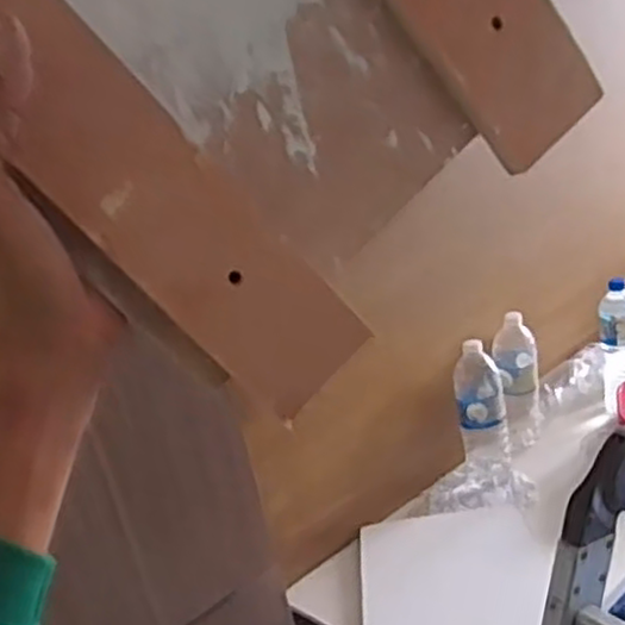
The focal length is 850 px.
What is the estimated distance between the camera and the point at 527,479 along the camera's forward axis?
1.358 metres

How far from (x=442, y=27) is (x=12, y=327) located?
247 millimetres

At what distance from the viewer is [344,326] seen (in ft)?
1.424

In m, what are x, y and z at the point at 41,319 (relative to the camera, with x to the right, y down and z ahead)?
(-0.110, 0.005, 0.387)

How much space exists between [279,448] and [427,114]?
83.4cm

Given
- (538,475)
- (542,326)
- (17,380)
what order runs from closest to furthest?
(17,380) → (538,475) → (542,326)

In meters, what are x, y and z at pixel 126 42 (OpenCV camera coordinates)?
(-0.078, -0.118, 0.418)

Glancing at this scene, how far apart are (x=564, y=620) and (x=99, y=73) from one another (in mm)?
572

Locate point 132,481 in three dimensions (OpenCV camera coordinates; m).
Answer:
(-0.182, 0.180, 0.930)

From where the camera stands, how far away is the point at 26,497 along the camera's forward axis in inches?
15.52

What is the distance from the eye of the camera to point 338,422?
128.2 centimetres

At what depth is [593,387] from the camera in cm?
156.1

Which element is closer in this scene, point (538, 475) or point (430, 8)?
point (430, 8)

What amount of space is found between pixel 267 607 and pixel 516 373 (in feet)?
2.052

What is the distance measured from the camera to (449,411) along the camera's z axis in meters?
1.434

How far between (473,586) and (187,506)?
0.433 metres

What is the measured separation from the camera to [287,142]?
1.445 feet

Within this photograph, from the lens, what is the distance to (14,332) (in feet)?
1.271

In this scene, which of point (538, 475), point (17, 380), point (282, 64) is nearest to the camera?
point (17, 380)

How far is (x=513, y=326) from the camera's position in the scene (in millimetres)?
1450

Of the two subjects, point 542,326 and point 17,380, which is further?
point 542,326

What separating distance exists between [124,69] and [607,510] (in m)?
0.522
